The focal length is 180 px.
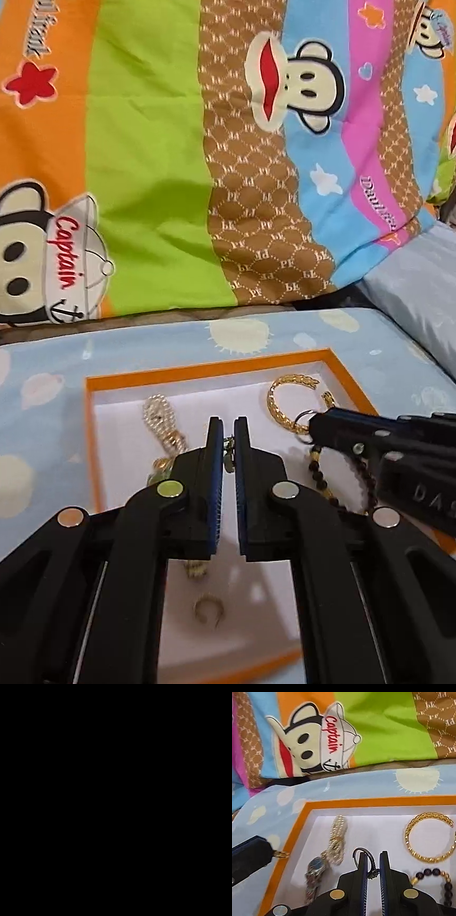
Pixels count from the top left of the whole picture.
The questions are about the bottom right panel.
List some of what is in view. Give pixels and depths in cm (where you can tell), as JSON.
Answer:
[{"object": "dark hoop earring", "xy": [371, 861]}, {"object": "small gold earring", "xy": [281, 853]}, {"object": "striped monkey-print quilt", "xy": [361, 703], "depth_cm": 31.5}]

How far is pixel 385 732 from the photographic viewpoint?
12.98 inches

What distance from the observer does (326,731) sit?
14.50 inches

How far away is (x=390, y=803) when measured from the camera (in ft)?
0.670

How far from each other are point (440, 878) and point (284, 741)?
1.253 ft

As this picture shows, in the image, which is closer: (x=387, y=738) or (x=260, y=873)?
(x=260, y=873)

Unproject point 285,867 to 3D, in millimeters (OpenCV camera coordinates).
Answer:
(-75, 77, 213)

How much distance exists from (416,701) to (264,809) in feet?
1.177

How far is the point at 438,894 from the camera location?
13.6cm

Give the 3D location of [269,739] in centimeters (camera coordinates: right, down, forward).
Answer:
(-19.3, -16.2, 41.9)

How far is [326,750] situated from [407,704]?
18.2cm

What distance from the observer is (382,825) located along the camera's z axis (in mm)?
214

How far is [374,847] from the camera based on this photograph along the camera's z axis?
0.199 meters

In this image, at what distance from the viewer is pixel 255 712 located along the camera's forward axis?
40.6cm

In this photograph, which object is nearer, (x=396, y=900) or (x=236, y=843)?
(x=396, y=900)

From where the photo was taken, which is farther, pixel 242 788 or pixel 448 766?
pixel 242 788

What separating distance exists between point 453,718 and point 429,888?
10.14 inches

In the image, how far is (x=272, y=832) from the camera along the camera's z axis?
29.5 cm
